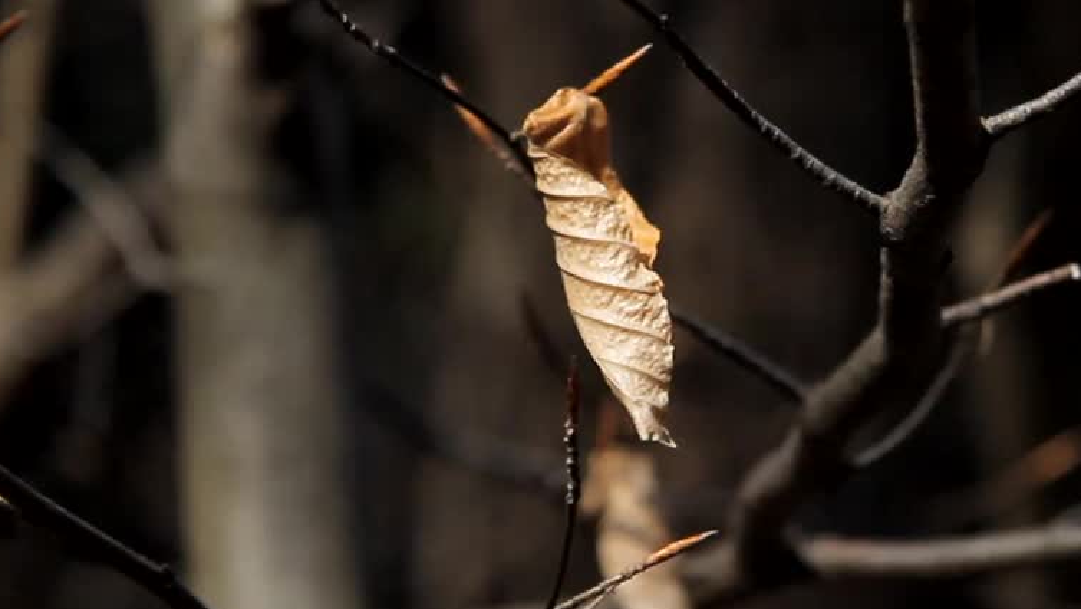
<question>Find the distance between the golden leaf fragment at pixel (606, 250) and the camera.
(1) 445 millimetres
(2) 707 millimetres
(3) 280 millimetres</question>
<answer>(1)</answer>
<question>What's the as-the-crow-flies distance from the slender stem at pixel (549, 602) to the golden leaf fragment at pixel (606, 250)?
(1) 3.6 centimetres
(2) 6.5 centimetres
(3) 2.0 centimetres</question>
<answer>(2)</answer>
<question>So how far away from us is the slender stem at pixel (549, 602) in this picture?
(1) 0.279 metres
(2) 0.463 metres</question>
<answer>(2)</answer>
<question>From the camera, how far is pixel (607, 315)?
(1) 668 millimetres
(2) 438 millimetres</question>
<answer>(2)</answer>
